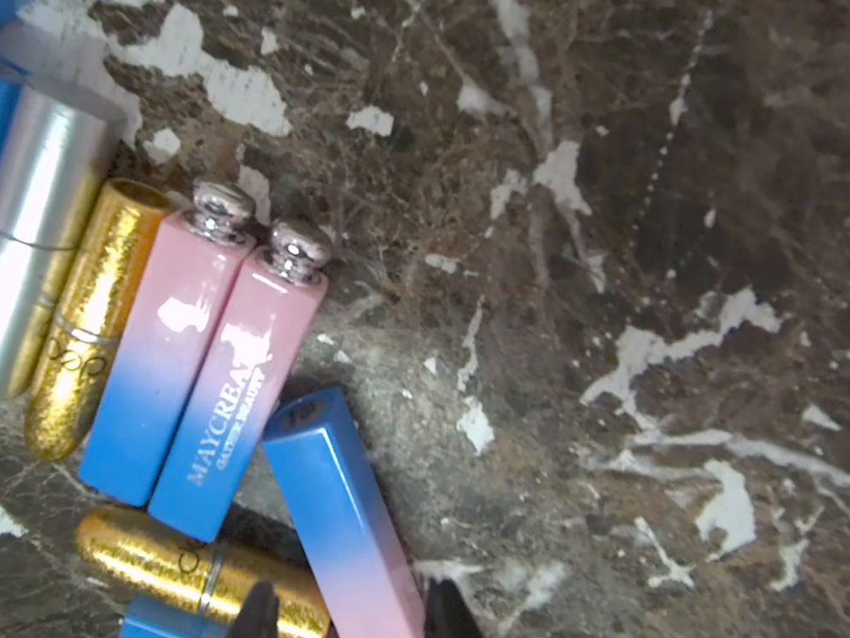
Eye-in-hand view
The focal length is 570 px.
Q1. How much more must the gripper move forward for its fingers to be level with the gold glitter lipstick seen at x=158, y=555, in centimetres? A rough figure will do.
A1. About 4 cm.

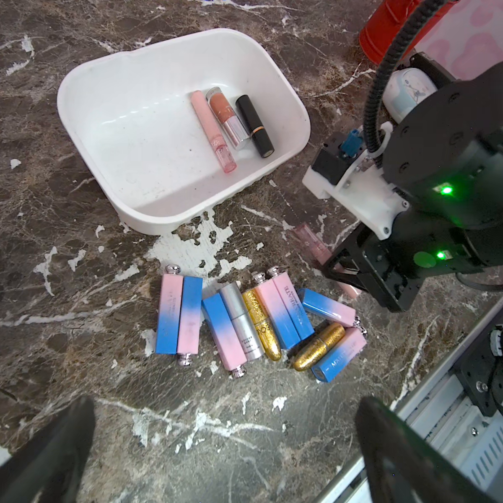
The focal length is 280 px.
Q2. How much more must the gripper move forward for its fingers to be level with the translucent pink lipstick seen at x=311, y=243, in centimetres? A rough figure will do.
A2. About 26 cm.

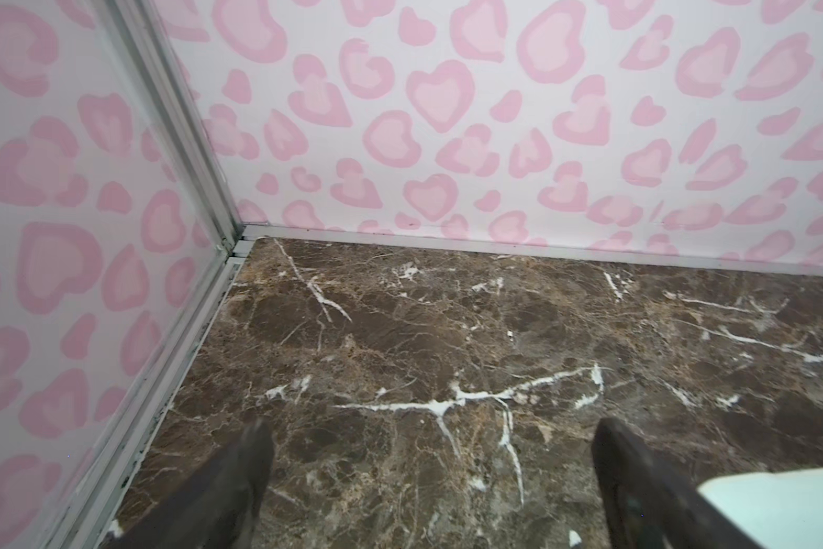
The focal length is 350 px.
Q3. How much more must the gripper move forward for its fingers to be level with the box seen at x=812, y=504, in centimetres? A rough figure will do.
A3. About 11 cm.

